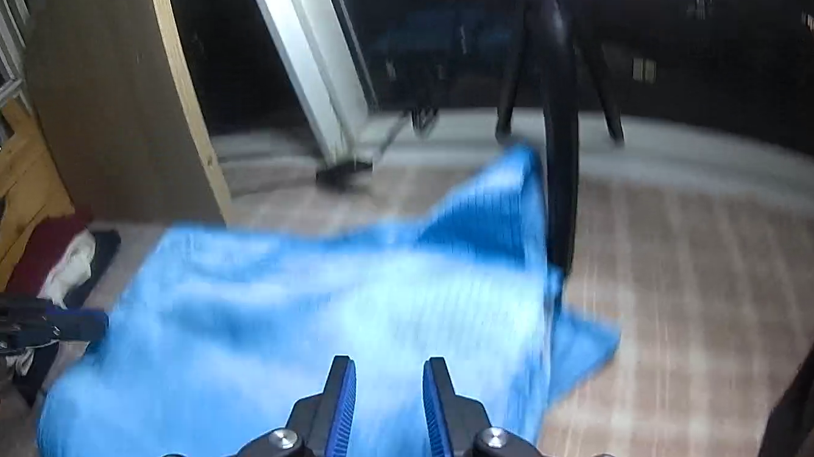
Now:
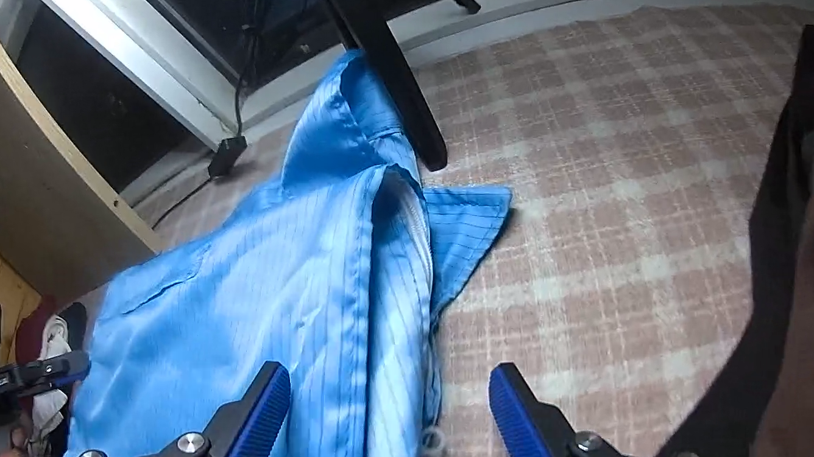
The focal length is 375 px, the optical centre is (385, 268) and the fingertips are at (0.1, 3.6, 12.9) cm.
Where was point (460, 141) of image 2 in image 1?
[582, 264]
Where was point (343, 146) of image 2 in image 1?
[499, 233]
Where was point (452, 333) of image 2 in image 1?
[543, 431]
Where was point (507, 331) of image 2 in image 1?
[584, 443]
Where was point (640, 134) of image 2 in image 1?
[718, 316]
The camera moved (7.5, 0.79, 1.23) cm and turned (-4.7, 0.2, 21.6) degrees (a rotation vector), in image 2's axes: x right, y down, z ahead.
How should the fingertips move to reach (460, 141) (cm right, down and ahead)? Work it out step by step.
Same point in image 1: (582, 264)
Lens distortion: too large to triangulate
Estimated depth ~ 21.7 cm
Right of the camera ~ 4.6 cm
Down from the camera ~ -7.8 cm
Offset = (right, down, depth) - fingertips = (4.6, -7.8, 21.7) - (0.1, 3.6, 12.9) = (4.5, -11.4, 8.8) cm
Between the fingers? no
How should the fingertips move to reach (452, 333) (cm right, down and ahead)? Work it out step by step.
Same point in image 1: (543, 431)
Lens distortion: too large to triangulate
Estimated depth ~ 16.4 cm
Right of the camera = (x - centre x) * depth / focal length = (452 - 385) * 16.4 / 375 = 2.9 cm
Down from the camera = (y - centre y) * depth / focal length = (333 - 268) * 16.4 / 375 = 2.8 cm
Offset = (right, down, depth) - fingertips = (2.9, 2.8, 16.4) - (0.1, 3.6, 12.9) = (2.8, -0.8, 3.5) cm
Between the fingers? no
